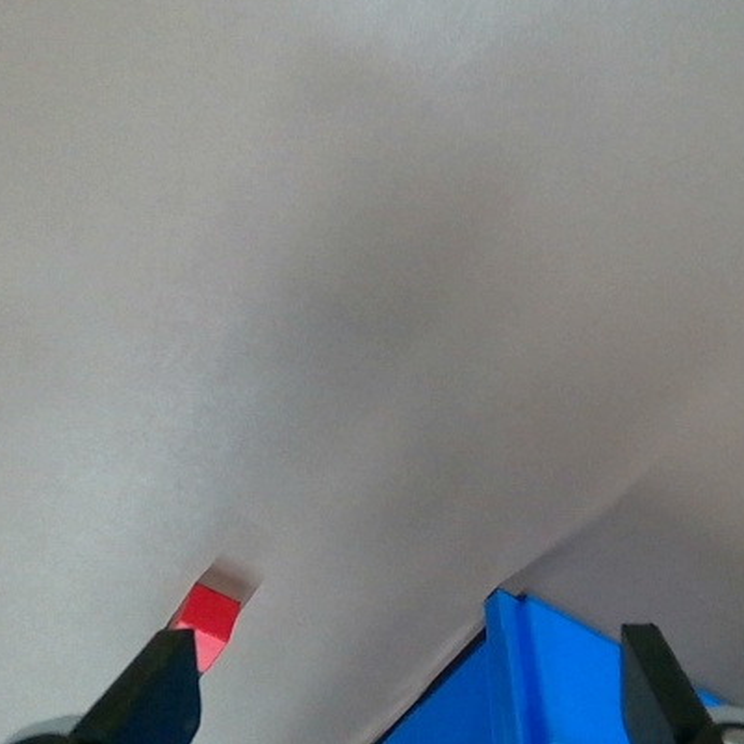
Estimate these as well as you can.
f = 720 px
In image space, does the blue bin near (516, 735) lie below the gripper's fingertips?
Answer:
yes
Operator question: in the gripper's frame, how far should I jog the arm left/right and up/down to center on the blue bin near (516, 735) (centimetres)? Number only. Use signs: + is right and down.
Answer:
[4.6, 16.3]
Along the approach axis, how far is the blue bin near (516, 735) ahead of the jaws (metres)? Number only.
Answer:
0.210
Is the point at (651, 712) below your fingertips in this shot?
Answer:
yes
